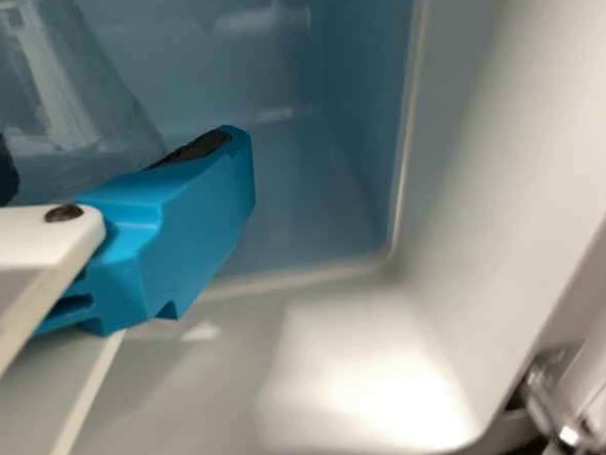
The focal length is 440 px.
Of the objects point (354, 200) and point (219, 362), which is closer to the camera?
point (219, 362)

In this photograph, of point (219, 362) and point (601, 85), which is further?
point (219, 362)

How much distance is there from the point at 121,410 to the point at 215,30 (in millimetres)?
194

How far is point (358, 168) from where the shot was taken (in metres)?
0.215

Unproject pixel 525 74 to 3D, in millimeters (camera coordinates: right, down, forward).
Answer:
(45, -31, 92)

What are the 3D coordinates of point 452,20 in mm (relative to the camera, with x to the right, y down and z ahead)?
(38, -52, 115)

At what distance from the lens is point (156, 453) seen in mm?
140

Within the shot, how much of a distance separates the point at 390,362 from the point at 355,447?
3.2 cm

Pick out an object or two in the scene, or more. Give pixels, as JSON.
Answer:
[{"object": "clear conical flask", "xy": [61, 89]}]

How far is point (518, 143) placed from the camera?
98 millimetres

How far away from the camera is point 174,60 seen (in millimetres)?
250

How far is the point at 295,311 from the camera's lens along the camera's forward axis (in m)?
0.176

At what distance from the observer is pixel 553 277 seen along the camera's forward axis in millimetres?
93

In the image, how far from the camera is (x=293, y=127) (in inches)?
10.70

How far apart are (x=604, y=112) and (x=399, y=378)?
10.8 cm

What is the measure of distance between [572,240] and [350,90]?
143 mm

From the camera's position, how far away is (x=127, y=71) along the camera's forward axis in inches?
9.77

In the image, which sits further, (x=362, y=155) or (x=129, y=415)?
(x=362, y=155)
